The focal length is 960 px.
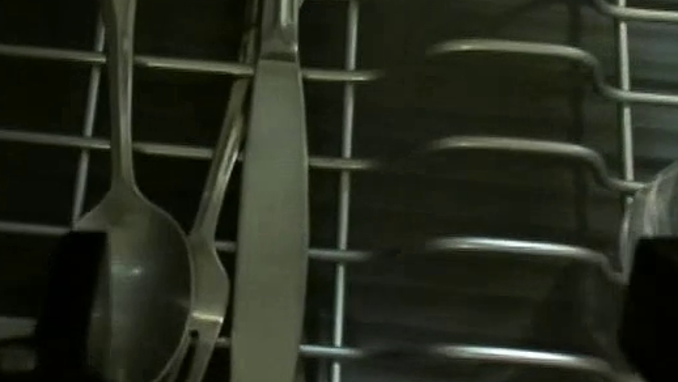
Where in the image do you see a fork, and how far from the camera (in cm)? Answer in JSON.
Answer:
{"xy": [212, 292], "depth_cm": 29.1}

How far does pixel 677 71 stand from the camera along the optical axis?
13.47 inches

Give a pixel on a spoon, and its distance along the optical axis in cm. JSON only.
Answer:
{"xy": [147, 292], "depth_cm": 27.5}

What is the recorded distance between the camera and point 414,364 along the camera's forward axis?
0.305 metres

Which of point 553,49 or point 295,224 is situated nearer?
point 295,224

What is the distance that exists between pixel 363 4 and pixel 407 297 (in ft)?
0.332

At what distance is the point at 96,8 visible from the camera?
0.320 meters

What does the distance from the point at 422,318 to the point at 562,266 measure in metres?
0.048

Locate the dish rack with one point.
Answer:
(495,148)

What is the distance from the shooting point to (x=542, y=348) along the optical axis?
0.312 metres

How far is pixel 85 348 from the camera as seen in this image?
0.122 metres

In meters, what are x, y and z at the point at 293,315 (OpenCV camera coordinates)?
(-0.014, 0.038, 0.295)

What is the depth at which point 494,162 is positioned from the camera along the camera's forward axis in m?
0.327

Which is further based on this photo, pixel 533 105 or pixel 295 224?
pixel 533 105

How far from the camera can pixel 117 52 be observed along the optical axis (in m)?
0.301

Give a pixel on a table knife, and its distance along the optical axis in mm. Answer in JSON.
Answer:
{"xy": [272, 212], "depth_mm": 302}

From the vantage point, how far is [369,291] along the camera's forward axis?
1.012ft

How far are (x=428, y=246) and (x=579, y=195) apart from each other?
2.10 inches

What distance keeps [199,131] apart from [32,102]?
2.24 inches

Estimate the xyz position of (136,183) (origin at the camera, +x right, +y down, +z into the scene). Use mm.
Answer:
(-65, -2, 306)

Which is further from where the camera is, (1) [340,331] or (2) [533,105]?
(2) [533,105]
